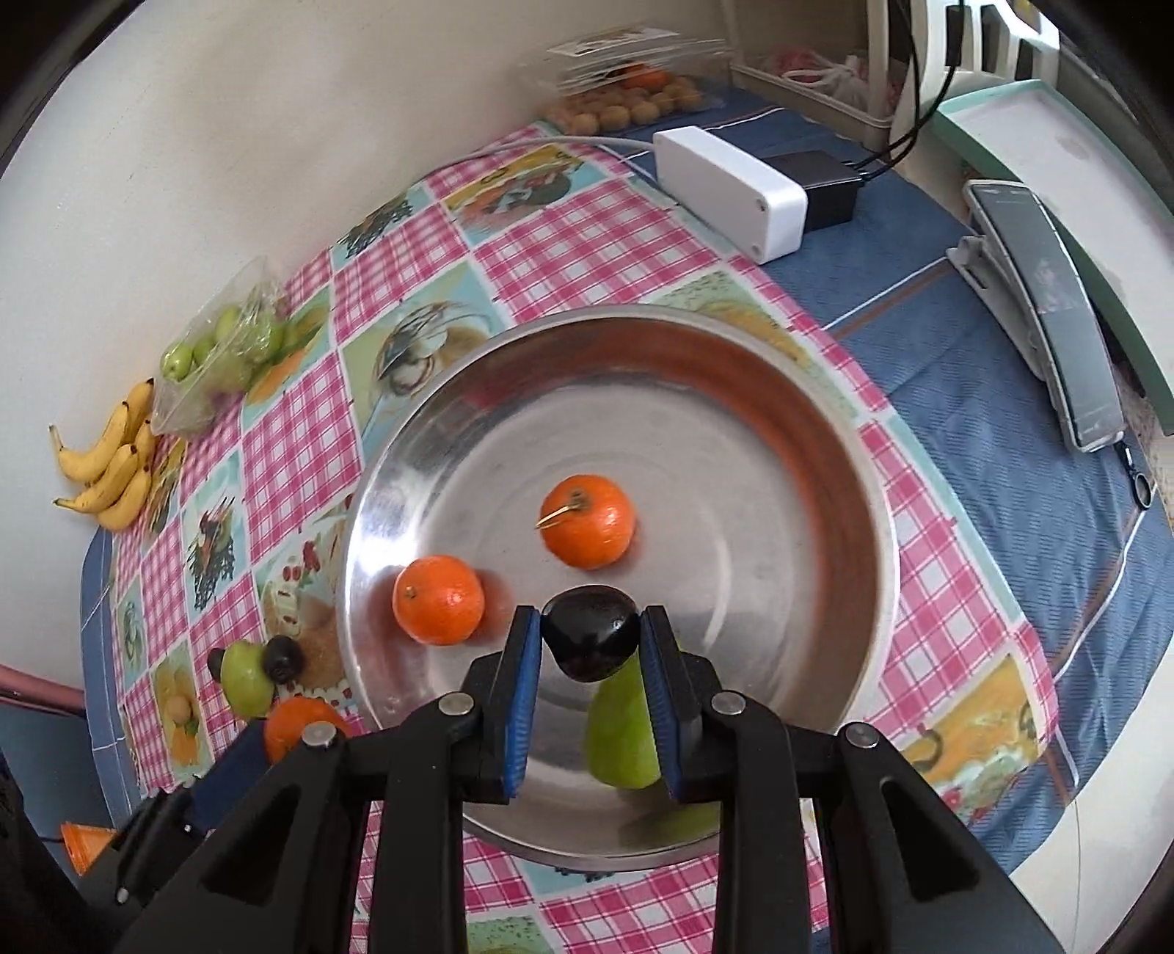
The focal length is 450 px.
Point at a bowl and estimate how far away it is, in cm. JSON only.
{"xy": [660, 345], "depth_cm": 18.8}
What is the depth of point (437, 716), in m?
0.074
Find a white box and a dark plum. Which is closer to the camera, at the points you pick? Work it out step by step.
White box: at (727, 188), depth ≈ 19.3 cm
Dark plum: at (591, 632), depth ≈ 11.6 cm
Comparison: 11.6 < 19.3
Closer to the camera: dark plum
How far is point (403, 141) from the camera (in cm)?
30.9
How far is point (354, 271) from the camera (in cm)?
32.5
